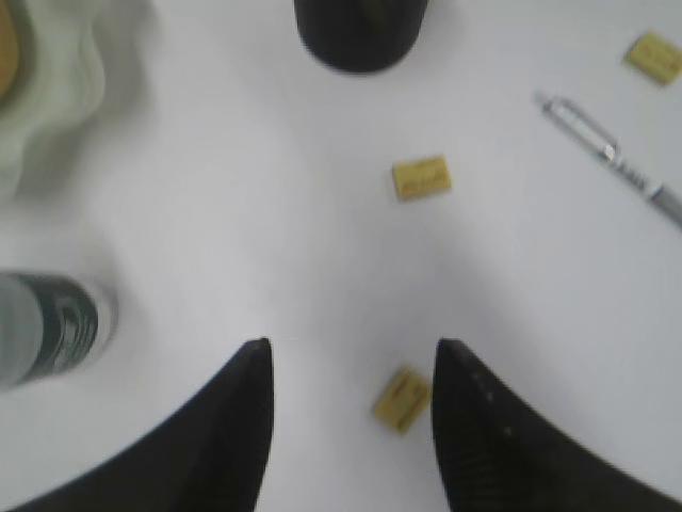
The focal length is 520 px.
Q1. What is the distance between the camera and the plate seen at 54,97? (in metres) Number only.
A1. 0.306

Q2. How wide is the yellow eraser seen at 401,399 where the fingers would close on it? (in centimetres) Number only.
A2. 2.3

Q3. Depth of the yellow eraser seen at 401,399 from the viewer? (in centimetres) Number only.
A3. 29.1

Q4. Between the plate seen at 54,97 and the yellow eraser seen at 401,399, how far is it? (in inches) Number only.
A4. 10.3

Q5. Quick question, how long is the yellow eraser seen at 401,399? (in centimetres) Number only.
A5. 3.4

